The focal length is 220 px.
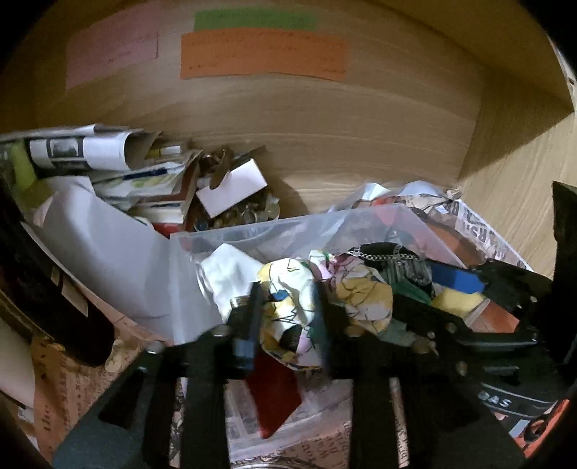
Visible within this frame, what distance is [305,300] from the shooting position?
11.5 cm

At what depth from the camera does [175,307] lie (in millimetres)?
116

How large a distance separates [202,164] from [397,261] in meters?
0.237

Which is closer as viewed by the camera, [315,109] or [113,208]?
[113,208]

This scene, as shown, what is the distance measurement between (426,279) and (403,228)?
91 mm

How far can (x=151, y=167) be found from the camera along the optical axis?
0.536 ft

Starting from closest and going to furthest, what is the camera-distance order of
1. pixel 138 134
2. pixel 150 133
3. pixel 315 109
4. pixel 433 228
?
pixel 138 134 → pixel 150 133 → pixel 315 109 → pixel 433 228

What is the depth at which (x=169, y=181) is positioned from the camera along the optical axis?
0.533 ft

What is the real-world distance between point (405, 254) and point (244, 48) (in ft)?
0.964

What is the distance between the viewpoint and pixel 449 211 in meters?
0.398

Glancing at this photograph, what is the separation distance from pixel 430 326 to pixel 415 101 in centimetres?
32.5

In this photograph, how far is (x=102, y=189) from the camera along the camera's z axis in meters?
0.133

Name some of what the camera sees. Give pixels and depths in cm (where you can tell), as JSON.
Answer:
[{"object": "small white box", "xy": [234, 185], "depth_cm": 22.5}, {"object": "floral yellow-and-white cloth", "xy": [288, 307], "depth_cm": 11.2}, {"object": "clear plastic bin", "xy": [252, 235]}, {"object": "orange label", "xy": [263, 54], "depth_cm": 19.3}]

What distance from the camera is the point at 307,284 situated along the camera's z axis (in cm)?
12.1

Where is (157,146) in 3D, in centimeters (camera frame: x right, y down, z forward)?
(-14.6, -9.7, 20.2)

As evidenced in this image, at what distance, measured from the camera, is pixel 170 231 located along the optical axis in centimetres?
19.7

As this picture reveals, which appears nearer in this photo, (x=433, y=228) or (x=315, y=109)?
(x=315, y=109)

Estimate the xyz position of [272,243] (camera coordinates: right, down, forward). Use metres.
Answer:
(-0.017, 0.011, 0.242)
